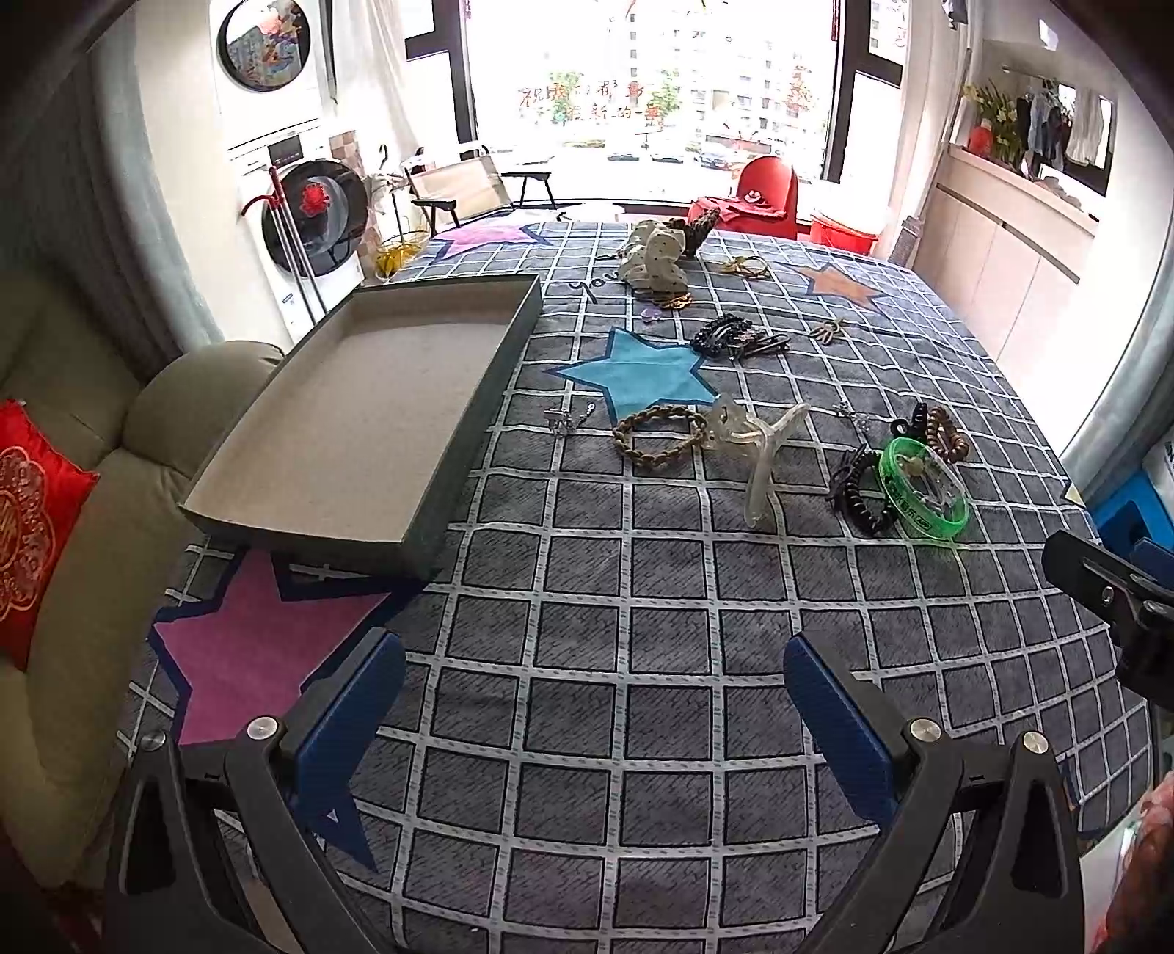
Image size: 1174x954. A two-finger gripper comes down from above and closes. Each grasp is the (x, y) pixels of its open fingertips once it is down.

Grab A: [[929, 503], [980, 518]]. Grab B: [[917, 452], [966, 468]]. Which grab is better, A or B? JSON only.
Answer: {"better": "A", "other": "finger_hits_object"}

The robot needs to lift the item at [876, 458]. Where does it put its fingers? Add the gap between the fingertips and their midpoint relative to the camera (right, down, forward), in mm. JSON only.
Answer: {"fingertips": [[882, 448], [967, 535]], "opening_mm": 88, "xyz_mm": [225, -8, 246]}

